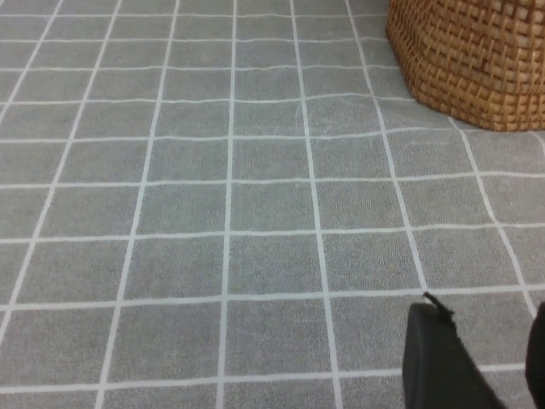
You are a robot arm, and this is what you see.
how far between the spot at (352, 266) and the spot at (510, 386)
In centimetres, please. 8.4 centimetres
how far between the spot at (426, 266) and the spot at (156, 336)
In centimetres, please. 13.2 centimetres
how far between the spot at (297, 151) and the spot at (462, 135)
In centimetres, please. 10.5 centimetres
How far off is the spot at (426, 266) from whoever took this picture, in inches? 9.9 inches
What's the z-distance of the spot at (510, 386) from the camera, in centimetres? 20.9 centimetres
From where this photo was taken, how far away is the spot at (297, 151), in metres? 0.308 metres
